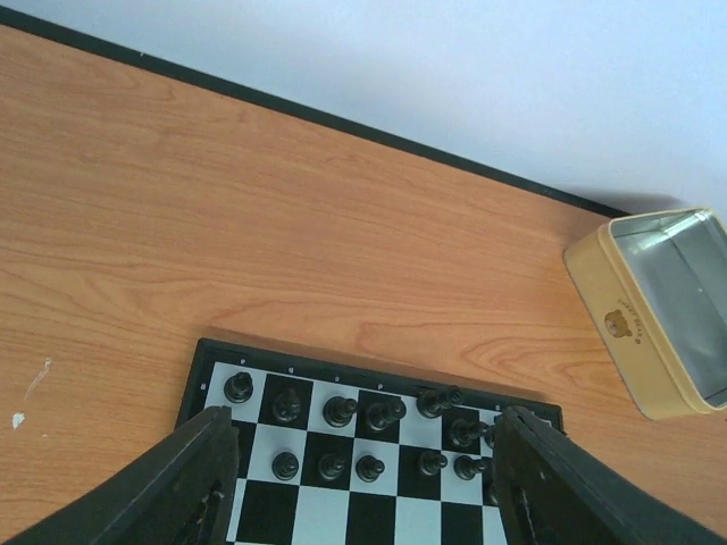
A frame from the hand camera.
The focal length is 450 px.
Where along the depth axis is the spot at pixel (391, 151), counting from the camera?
433 mm.

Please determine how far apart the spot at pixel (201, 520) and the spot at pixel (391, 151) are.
393 mm.

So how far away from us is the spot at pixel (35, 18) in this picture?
378 mm.

